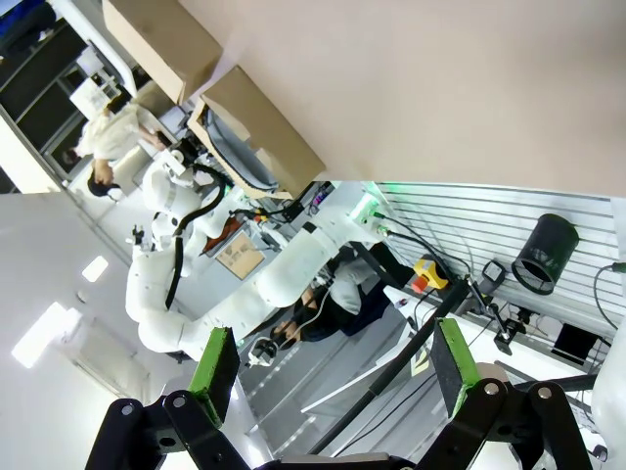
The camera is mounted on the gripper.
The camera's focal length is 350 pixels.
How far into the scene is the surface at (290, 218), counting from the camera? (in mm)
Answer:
2493
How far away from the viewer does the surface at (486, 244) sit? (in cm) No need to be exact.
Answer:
69
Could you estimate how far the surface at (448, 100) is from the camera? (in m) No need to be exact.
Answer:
0.29
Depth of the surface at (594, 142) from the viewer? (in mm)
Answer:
193
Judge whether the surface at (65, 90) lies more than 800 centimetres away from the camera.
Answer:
no
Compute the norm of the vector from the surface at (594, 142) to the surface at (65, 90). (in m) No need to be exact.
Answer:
7.30
